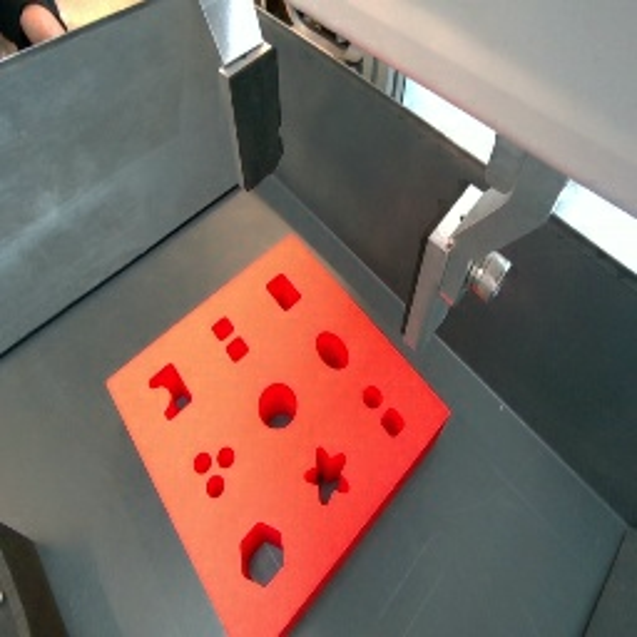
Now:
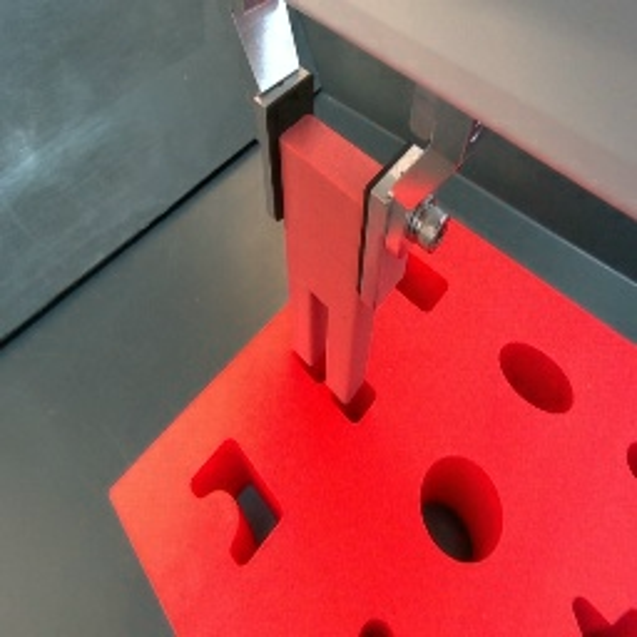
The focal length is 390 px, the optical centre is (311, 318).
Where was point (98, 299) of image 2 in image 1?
[95, 311]
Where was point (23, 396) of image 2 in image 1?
[44, 371]
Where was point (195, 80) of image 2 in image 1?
[170, 159]
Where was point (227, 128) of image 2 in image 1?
[192, 193]
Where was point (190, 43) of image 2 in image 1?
[168, 132]
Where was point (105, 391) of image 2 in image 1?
[98, 373]
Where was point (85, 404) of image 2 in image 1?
[85, 380]
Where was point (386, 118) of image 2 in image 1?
[306, 198]
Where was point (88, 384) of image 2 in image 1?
[87, 367]
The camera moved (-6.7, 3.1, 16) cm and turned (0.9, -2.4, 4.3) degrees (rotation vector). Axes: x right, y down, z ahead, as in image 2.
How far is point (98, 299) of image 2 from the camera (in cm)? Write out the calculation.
In image 1: (95, 311)
Lens distortion: small
Without the rotation = (95, 311) rotated by (-0.9, 2.4, -4.3) degrees = (116, 332)
Parallax in y = 332 - 299 = 33 px
Pixels from centre = 332 - 318 = 14 px
Depth = (focal length * move down - pixels from centre * move ahead) / parallax = (390 * 3.1 - 14 * 16) / 33 = (1209 - 224) / 33 = 985 / 33 = 29.8 cm
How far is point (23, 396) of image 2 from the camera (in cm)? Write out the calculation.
In image 1: (44, 371)
Lens distortion: small, but non-square pixels can throw off triangulation
Depth by eye ~ 26.8 cm
